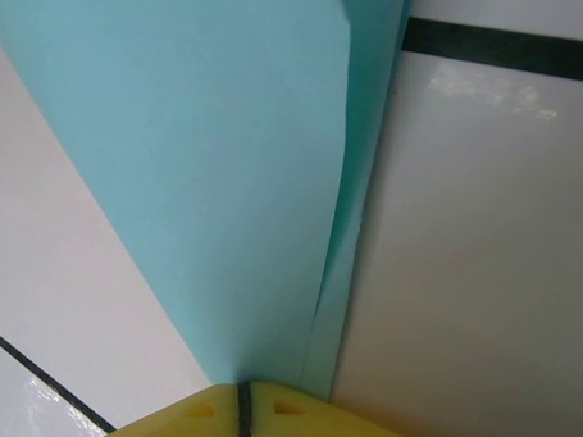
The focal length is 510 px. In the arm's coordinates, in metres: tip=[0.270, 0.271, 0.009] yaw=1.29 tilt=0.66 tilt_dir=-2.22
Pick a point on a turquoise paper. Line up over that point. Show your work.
Turquoise paper: pixel (204, 55)
Spot straight below the gripper: (252, 407)
Offset right in the image: about -0.006 m
Offset up in the image: about 0.063 m
Image right, in the arm's axes = (cos(yaw), sin(yaw)) = (cos(1.29), sin(1.29)) = (0.277, 0.961)
Image up, in the arm's axes = (-sin(yaw), cos(yaw)) = (-0.961, 0.277)
Move = offset right * image right + offset up * image up = -0.006 * (0.277, 0.961) + 0.063 * (-0.961, 0.277) = (-0.062, 0.012) m
Goal = tip + move = (0.270, 0.271) + (-0.062, 0.012) = (0.208, 0.283) m
Length of the move = sqrt((-0.062)^2 + 0.012^2) = 0.063 m
Lined up before moving (within 0.02 m)? 0.063 >= 0.02, so no
